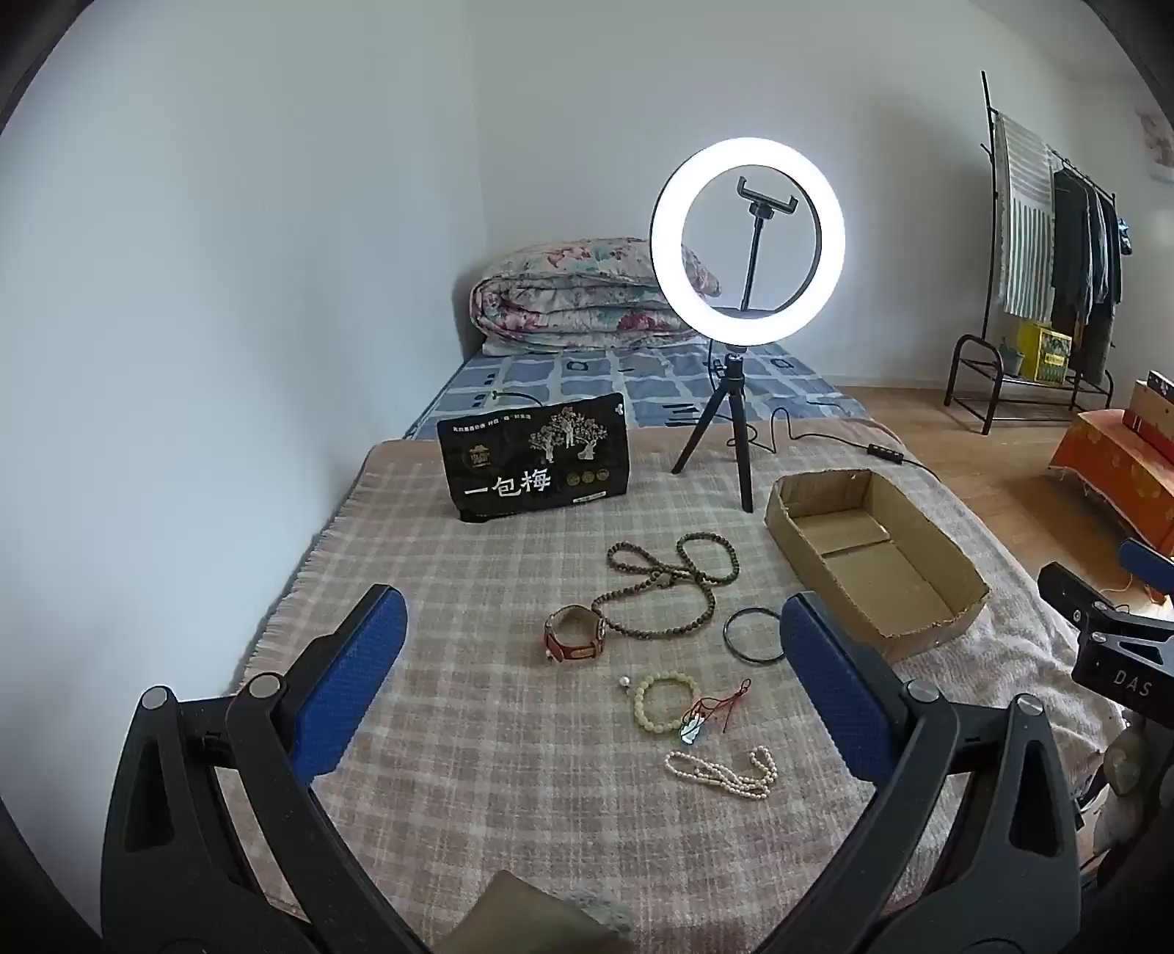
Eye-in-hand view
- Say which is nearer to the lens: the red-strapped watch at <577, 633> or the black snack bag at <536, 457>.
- the red-strapped watch
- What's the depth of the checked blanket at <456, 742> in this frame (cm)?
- approx. 31.1 cm
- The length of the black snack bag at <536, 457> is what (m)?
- approx. 0.238 m
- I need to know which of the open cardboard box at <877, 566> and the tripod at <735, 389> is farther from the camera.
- the tripod
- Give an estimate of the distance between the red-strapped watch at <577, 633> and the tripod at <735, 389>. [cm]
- approx. 36.7 cm
